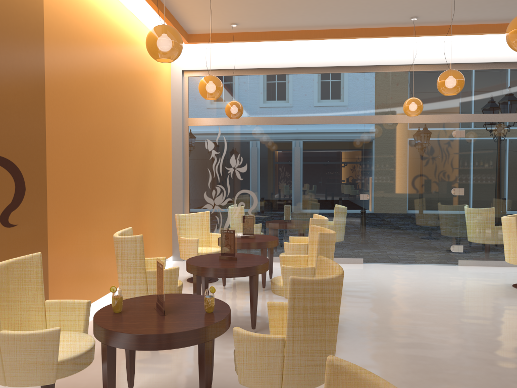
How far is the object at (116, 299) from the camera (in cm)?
289.7
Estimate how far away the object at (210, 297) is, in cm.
290.0
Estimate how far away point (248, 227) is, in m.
6.41
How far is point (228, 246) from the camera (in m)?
4.72
